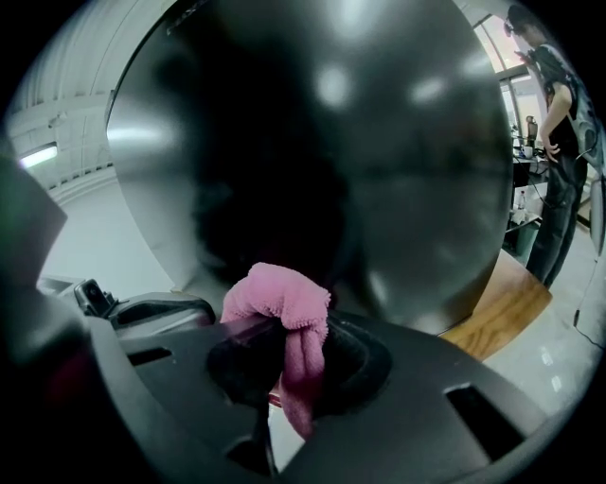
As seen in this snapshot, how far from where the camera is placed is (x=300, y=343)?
8.1 centimetres

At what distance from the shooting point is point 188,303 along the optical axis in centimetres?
8.8

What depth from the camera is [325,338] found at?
8.2cm

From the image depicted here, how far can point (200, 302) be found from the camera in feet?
0.31

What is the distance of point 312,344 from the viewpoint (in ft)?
0.26

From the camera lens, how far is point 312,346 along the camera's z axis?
7.9 centimetres
